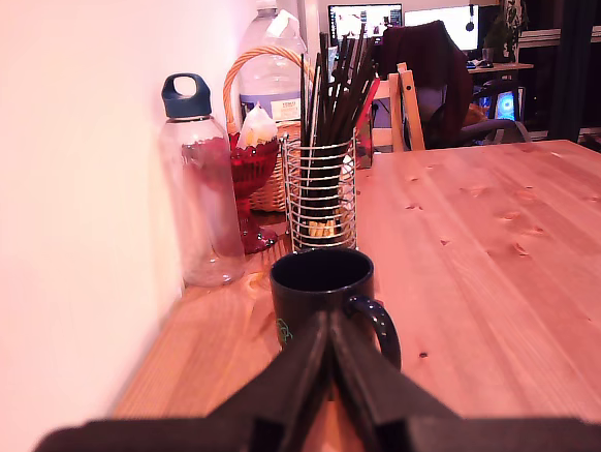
Measured in 3D, the distance from pixel <556, 164> to the coffee cup at <320, 280> is 32 inches.
The distance from the camera to the coffee cup at <320, 280> comes out to 16 inches.
Seen from the camera, pixel <61, 321> lies at a depth of 14 inches.
Comparing how far pixel <497, 387> and pixel <532, 205> are from the camera, the farther is pixel <532, 205>.
Comparing pixel <275, 227> and pixel <198, 314>, the smaller distance from the camera belongs to pixel <198, 314>.
